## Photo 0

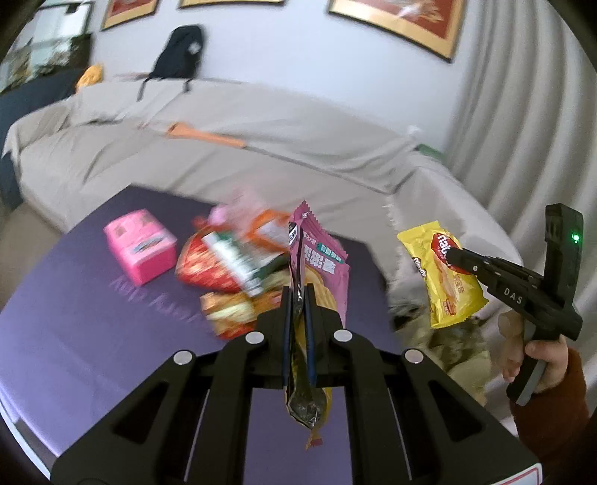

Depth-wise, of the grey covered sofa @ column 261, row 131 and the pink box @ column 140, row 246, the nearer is the pink box.
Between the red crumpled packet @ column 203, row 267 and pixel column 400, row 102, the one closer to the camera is the red crumpled packet @ column 203, row 267.
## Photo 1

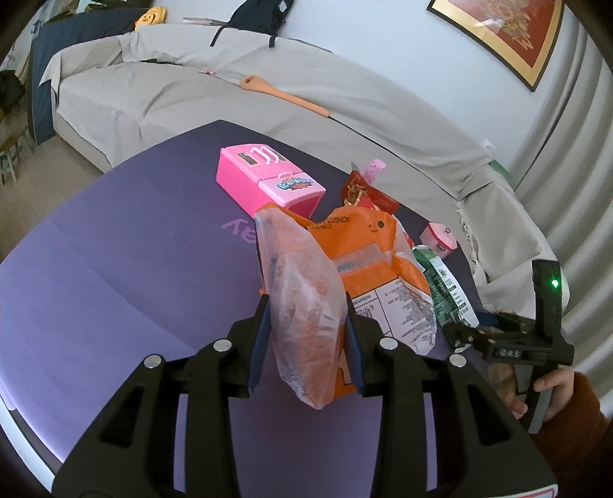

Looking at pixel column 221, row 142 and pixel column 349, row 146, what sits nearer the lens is pixel column 221, row 142.
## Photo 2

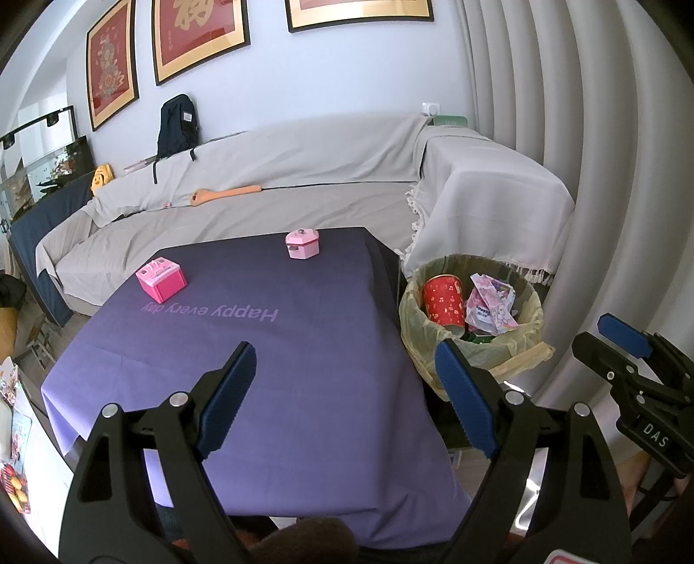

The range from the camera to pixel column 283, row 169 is 1073 millimeters.
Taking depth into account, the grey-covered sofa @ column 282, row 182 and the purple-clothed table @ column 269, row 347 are 951 millimeters apart.
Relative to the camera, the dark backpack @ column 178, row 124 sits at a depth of 1076 millimeters.
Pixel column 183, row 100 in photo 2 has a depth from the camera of 1040 millimeters.
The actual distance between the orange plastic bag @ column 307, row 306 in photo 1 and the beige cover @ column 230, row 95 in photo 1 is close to 863 millimeters.
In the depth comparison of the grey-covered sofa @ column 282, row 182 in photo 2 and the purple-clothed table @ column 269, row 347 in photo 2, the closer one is the purple-clothed table.
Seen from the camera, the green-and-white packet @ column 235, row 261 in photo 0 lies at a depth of 241 millimeters.
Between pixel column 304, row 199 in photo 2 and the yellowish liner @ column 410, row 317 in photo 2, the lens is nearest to the yellowish liner @ column 410, row 317 in photo 2.
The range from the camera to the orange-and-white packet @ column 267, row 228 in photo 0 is 290 millimeters.
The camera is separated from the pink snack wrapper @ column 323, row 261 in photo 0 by 136 millimeters.
